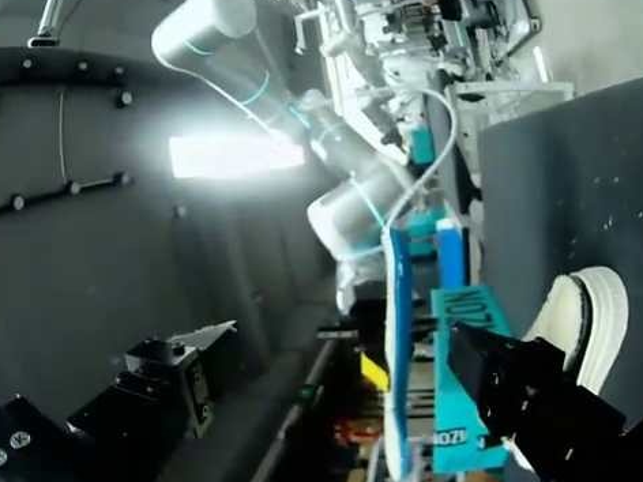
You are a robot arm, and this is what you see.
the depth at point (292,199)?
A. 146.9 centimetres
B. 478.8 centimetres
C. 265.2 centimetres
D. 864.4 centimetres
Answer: B.
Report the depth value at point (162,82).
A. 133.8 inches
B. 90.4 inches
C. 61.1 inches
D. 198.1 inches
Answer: B.
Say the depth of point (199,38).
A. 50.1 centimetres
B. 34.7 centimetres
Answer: B.
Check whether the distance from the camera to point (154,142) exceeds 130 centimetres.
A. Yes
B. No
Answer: A.
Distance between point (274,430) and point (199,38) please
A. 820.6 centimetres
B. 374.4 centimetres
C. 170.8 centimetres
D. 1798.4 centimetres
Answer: B.
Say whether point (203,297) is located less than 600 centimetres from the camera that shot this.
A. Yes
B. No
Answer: A.
